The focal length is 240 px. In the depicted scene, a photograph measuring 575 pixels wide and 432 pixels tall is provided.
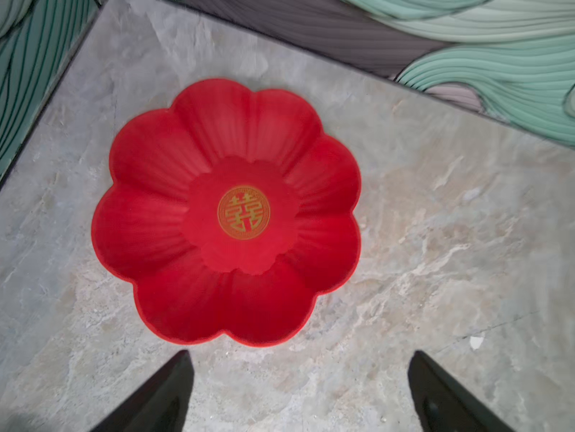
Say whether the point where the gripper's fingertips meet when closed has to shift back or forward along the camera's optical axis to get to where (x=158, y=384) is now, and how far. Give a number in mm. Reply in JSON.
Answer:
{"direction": "back", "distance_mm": 19}

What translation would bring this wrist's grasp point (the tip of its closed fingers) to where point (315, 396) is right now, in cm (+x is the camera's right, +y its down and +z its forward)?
(2.6, 12.6, 15.9)

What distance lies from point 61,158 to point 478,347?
1.725 feet

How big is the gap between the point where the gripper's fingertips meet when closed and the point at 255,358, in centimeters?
19.0

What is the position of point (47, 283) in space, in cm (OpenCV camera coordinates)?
(-24.0, 6.3, 25.3)

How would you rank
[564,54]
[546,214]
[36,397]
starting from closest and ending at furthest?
[36,397]
[564,54]
[546,214]

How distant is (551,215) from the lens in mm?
333

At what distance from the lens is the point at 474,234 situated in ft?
1.024

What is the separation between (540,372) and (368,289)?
9.28 inches

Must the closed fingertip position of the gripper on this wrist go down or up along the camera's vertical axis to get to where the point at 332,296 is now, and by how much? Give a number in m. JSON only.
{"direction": "down", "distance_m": 0.035}

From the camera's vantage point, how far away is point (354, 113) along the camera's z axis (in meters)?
0.340

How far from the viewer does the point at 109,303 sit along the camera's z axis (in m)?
0.256

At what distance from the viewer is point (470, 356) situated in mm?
273

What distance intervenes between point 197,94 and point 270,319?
236 millimetres

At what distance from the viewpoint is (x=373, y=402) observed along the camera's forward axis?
254mm

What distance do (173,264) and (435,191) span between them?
338mm

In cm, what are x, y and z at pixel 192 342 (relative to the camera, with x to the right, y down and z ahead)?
(-8.1, 10.2, 21.1)

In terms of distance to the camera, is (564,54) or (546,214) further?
(546,214)

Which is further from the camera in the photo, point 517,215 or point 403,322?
point 517,215

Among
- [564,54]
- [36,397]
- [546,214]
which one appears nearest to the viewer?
[36,397]

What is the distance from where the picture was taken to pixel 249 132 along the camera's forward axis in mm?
298

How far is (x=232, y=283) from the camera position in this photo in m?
0.270

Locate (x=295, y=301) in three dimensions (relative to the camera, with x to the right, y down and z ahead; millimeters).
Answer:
(8, 81, 242)

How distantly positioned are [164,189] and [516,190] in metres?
0.476

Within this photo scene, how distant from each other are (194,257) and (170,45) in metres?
0.266

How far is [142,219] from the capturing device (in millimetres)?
256
